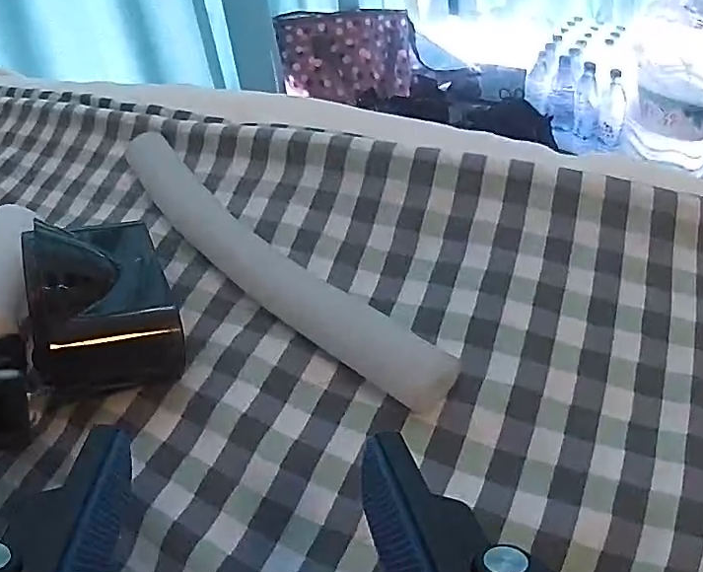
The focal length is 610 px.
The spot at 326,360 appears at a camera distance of 7.6 inches.
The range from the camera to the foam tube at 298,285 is 8.0 inches.
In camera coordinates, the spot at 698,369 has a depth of 6.4 inches.
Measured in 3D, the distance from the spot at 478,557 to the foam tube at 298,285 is 5.3 inches.
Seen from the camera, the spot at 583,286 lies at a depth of 7.5 inches.
